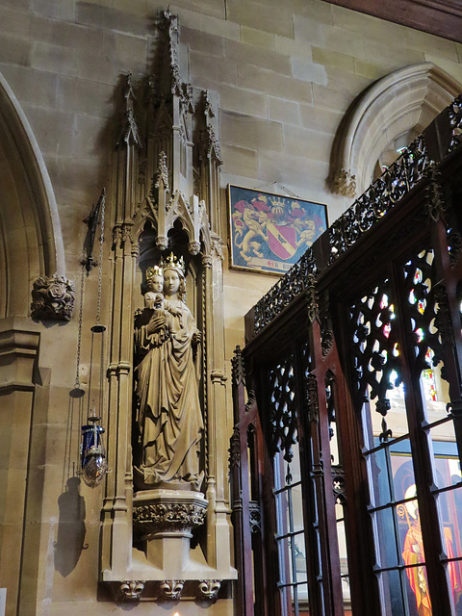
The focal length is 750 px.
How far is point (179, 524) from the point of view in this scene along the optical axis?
804 centimetres

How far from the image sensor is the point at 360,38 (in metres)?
12.9

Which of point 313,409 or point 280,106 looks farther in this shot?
point 280,106

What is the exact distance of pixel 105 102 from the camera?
10.5 m

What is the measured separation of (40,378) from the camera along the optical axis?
339 inches

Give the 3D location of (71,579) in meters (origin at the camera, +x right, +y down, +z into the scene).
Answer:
(-1.66, 2.83, 7.78)

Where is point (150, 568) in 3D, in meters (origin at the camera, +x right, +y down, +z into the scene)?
(-0.85, 2.75, 7.89)

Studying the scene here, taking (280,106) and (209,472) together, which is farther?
(280,106)

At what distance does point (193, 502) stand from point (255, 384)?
1691 mm

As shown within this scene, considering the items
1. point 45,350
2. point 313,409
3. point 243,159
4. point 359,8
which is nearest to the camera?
point 313,409

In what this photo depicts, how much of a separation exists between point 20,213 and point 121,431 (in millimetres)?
3165

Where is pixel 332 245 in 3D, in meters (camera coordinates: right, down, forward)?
(1.04, -0.64, 7.65)

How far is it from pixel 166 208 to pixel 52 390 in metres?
2.71

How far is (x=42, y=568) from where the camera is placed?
7.73 metres

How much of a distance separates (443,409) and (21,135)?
7141 millimetres

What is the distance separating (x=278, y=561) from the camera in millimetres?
8273

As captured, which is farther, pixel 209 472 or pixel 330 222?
pixel 330 222

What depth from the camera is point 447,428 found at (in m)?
9.45

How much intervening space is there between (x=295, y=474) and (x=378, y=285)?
3715 mm

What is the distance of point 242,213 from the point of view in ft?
34.5

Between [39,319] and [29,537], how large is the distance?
8.25ft

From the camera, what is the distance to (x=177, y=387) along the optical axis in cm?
856

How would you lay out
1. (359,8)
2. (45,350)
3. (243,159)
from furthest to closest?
(359,8) > (243,159) > (45,350)
